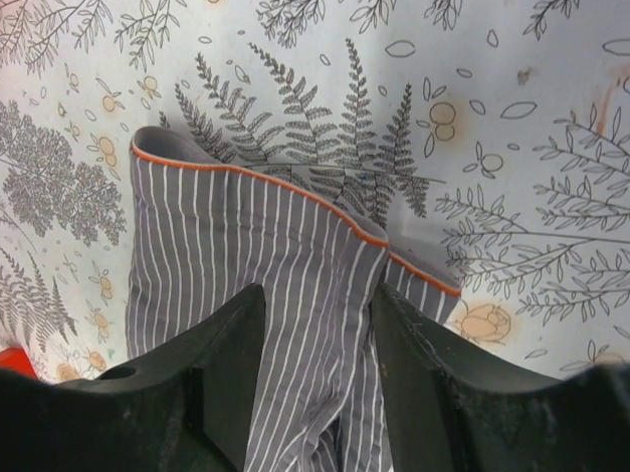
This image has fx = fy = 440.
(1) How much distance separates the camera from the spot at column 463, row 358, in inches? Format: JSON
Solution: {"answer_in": 3.2}
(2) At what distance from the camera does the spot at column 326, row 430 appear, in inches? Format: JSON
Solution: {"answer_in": 8.2}
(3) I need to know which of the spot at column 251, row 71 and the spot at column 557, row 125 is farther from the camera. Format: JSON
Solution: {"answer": "spot at column 251, row 71"}
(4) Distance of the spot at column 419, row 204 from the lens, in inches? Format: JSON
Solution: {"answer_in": 6.6}
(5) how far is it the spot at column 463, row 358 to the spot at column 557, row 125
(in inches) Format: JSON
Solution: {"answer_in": 3.7}
